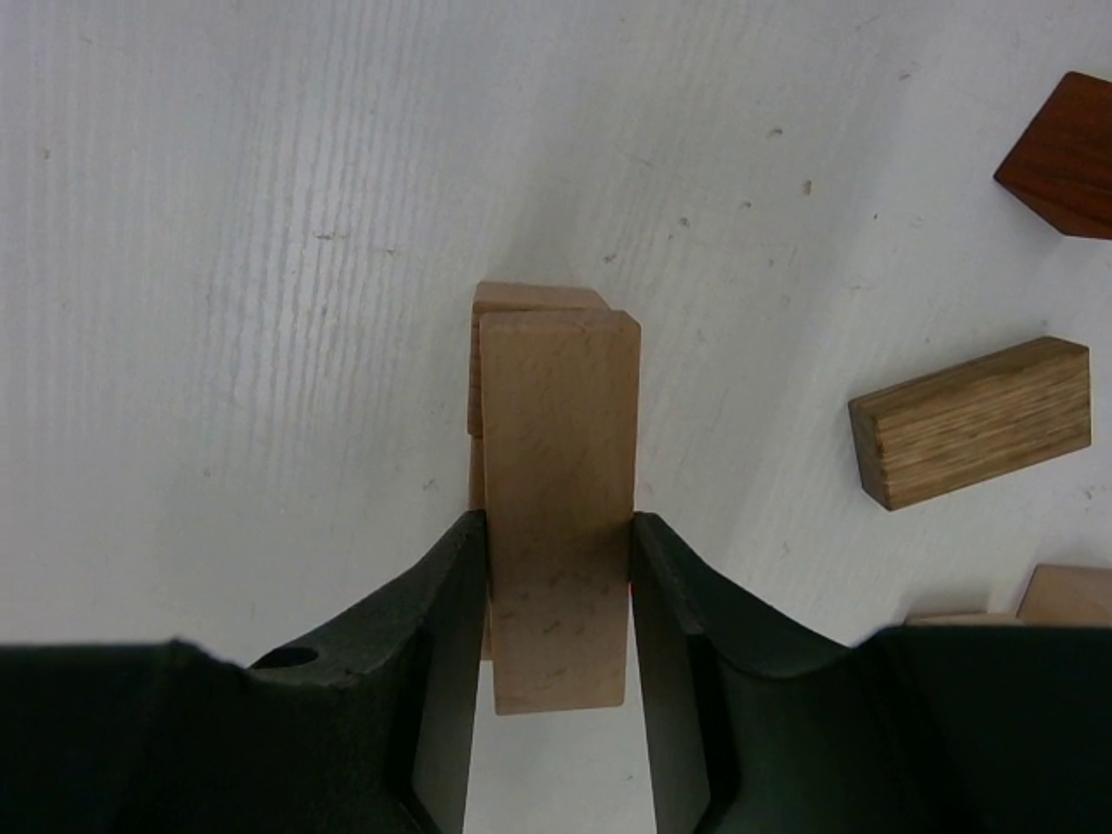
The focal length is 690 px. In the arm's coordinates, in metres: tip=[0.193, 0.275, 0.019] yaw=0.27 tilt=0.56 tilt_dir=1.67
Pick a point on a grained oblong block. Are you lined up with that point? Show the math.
Grained oblong block: at (972, 423)
Spot straight below the gripper: (563, 509)
Gap right in the image ~ 0.109 m
Gap up in the image ~ 0.009 m
Image right, in the arm's axes = (cos(yaw), sin(yaw)) = (cos(0.27), sin(0.27)) = (0.964, 0.267)
Image up, in the arm's axes = (-sin(yaw), cos(yaw)) = (-0.267, 0.964)
Move = gap right * image right + gap up * image up = 0.109 * (0.964, 0.267) + 0.009 * (-0.267, 0.964) = (0.103, 0.038) m
New position = tip + move = (0.193, 0.275) + (0.103, 0.038) = (0.296, 0.313) m
Length of the move = sqrt(0.103**2 + 0.038**2) = 0.110 m
Lined up (within 0.02 m)? 0.110 >= 0.02, so no
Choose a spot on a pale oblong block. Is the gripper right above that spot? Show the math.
Pale oblong block: at (556, 436)
Spot straight below the gripper: (563, 509)
Gap right in the image ~ -0.002 m
Gap up in the image ~ 0.021 m
Image right, in the arm's axes = (cos(yaw), sin(yaw)) = (cos(0.27), sin(0.27)) = (0.964, 0.267)
Image up, in the arm's axes = (-sin(yaw), cos(yaw)) = (-0.267, 0.964)
Move = gap right * image right + gap up * image up = -0.002 * (0.964, 0.267) + 0.021 * (-0.267, 0.964) = (-0.008, 0.020) m
New position = tip + move = (0.193, 0.275) + (-0.008, 0.020) = (0.185, 0.295) m
Length of the move = sqrt((-0.008)**2 + 0.020**2) = 0.022 m
Lined up (within 0.02 m)? 0.022 >= 0.02, so no
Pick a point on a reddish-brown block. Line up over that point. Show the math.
Reddish-brown block: at (1064, 157)
Spot straight below the gripper: (563, 509)
Gap right in the image ~ 0.125 m
Gap up in the image ~ 0.074 m
Image right, in the arm's axes = (cos(yaw), sin(yaw)) = (cos(0.27), sin(0.27)) = (0.964, 0.267)
Image up, in the arm's axes = (-sin(yaw), cos(yaw)) = (-0.267, 0.964)
Move = gap right * image right + gap up * image up = 0.125 * (0.964, 0.267) + 0.074 * (-0.267, 0.964) = (0.101, 0.105) m
New position = tip + move = (0.193, 0.275) + (0.101, 0.105) = (0.294, 0.380) m
Length of the move = sqrt(0.101**2 + 0.105**2) = 0.146 m
Already lined up (within 0.02 m)? 0.146 >= 0.02, so no
